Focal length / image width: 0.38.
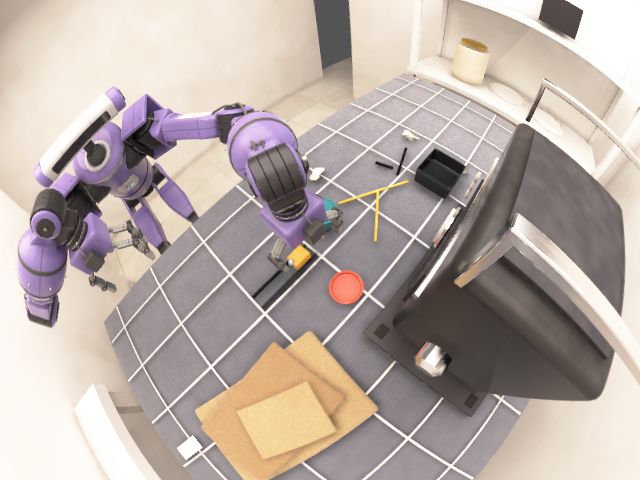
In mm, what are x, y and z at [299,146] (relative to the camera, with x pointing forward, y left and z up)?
(825, 73, 335)

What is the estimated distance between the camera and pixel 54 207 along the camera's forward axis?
0.216 m

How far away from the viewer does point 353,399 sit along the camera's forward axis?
1.410 ft

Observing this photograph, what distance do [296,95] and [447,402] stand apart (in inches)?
109.07

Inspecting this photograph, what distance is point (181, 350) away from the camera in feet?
1.737

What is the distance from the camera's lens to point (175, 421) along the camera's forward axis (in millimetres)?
434

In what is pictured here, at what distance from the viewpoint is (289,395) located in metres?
0.428

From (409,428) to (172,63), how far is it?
7.725ft

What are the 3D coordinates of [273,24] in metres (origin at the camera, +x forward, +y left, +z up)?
(1.587, 0.428, 1.985)

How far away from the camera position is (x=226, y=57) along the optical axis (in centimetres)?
154.8

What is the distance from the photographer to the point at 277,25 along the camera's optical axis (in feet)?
5.313

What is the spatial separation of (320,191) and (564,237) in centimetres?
62.4

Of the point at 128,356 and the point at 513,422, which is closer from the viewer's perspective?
the point at 513,422

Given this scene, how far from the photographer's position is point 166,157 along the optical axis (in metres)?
1.747

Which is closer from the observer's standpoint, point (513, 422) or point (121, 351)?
point (513, 422)

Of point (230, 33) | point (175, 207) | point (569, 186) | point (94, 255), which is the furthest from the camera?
point (230, 33)

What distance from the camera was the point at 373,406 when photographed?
41.8 centimetres

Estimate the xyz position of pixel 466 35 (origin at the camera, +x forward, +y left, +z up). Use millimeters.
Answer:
(906, -890, 1242)

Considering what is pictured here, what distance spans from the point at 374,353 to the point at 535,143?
20.15 inches

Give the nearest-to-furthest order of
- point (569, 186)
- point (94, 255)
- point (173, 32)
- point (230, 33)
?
point (569, 186), point (94, 255), point (173, 32), point (230, 33)

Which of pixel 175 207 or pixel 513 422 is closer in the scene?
pixel 513 422

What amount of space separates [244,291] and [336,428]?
395 mm

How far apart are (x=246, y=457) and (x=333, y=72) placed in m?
3.386
